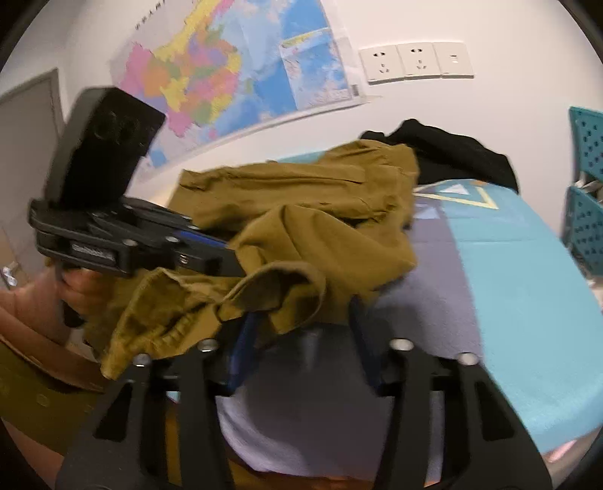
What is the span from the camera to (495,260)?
165 mm

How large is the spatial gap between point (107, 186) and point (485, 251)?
12.08 inches

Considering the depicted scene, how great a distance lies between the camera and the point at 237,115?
1.753ft

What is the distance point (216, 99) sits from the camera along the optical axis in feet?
1.697

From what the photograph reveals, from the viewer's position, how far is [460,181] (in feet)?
0.939

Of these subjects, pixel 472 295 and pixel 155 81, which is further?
pixel 155 81

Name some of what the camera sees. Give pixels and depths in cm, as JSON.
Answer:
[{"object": "map", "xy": [234, 74], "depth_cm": 46.5}, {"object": "black garment", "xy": [452, 151], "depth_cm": 27.2}]

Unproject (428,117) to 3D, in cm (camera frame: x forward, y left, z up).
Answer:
(35.5, -25.6, 26.4)

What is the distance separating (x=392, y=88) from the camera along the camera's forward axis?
0.346 m

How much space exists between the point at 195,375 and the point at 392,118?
49.9 centimetres

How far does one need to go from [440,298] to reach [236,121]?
0.618 metres

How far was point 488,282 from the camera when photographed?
151 millimetres

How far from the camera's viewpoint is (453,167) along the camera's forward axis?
0.958 ft

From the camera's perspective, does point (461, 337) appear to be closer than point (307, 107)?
Yes

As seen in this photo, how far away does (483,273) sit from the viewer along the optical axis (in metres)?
0.160

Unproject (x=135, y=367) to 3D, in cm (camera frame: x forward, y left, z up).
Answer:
(6.0, 6.1, -4.4)

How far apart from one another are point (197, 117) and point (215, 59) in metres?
0.191

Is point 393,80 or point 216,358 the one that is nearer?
point 216,358
